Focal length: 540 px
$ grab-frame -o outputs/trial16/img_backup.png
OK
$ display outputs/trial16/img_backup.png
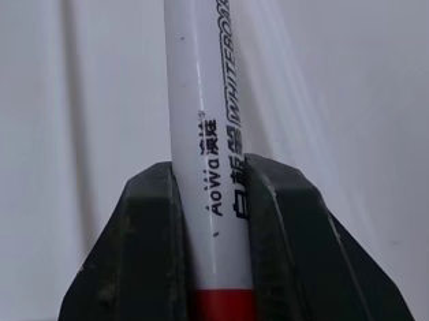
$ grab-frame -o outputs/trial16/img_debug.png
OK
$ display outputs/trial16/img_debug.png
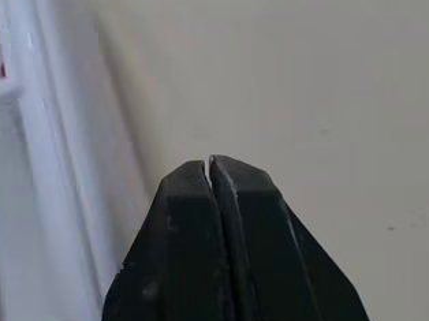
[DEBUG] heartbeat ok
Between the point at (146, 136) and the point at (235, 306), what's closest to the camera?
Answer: the point at (235, 306)
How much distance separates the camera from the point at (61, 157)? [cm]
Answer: 10.6 cm
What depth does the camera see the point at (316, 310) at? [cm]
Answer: 6.5 cm
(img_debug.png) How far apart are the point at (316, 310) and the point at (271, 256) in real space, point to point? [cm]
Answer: 0.8 cm
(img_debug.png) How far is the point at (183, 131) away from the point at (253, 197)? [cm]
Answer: 15.0 cm
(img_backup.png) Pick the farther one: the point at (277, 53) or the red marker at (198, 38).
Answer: the point at (277, 53)
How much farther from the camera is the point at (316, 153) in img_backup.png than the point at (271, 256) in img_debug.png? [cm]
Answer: 8.1 cm
